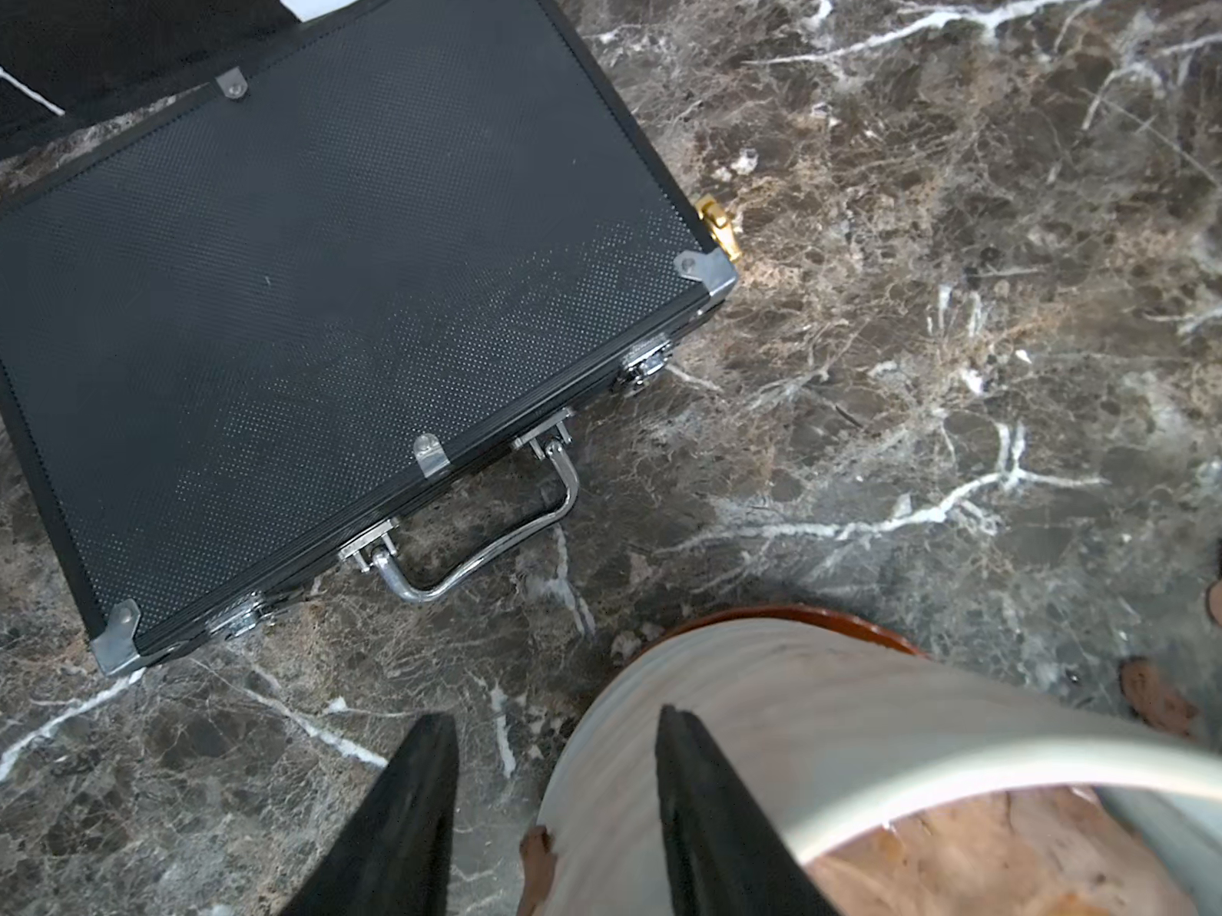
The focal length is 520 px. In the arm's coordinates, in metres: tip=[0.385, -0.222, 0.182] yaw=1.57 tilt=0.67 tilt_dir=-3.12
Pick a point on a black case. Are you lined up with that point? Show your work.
Black case: at (309, 315)
Going straight down, the gripper lands at: (560, 622)
Offset right in the picture ≈ -0.107 m
Offset up in the picture ≈ 0.125 m
Picture right, in the arm's axes = (cos(yaw), sin(yaw)) = (cos(1.57), sin(1.57)) = (0.001, 1.000)
Picture up, in the arm's axes = (-sin(yaw), cos(yaw)) = (-1.000, 0.001)
Move = offset right × picture right + offset up × picture up = -0.107 × (0.001, 1.000) + 0.125 × (-1.000, 0.001) = (-0.125, -0.107) m
New position = tip + move = (0.385, -0.222) + (-0.125, -0.107) = (0.260, -0.329) m
Length of the move = √((-0.125)² + (-0.107)²) = 0.165 m
Lined up (within 0.02 m)? 0.165 ≥ 0.02, so no
